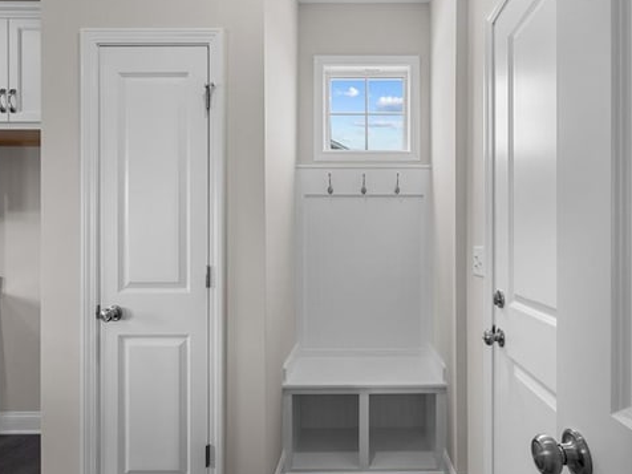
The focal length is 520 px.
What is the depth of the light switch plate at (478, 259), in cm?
217.8
